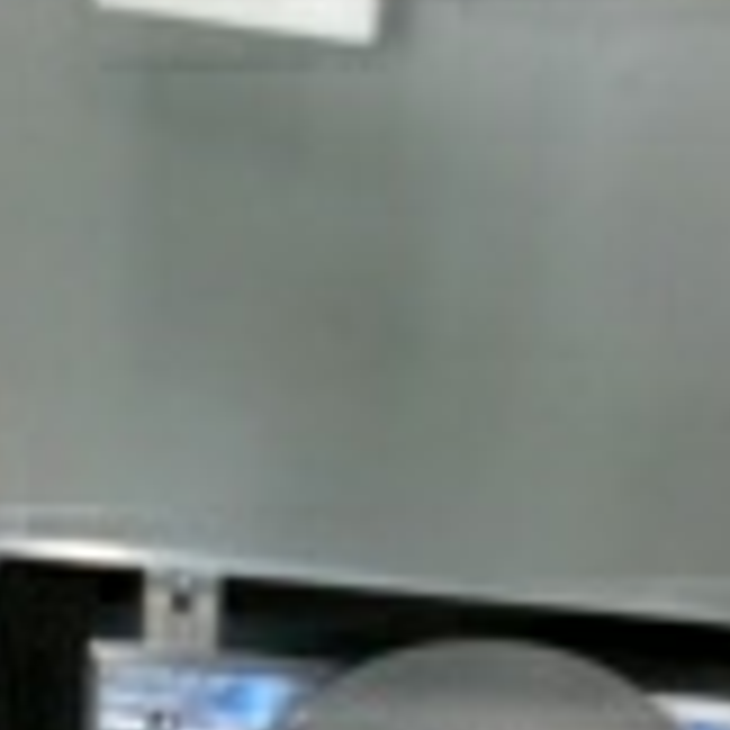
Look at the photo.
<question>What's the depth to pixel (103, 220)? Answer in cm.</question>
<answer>About 25.2 centimetres.</answer>
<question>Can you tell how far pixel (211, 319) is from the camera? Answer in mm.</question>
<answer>Looks like 258 millimetres.</answer>
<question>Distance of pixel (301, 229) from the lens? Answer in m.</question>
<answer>Estimated at 0.250 metres.</answer>
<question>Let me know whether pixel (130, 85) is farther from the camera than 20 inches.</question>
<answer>no</answer>
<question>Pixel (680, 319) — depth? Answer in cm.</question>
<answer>Pixel (680, 319) sits about 25.3 centimetres away.</answer>
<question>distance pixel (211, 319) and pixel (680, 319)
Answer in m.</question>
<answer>Best guess: 0.088 metres.</answer>
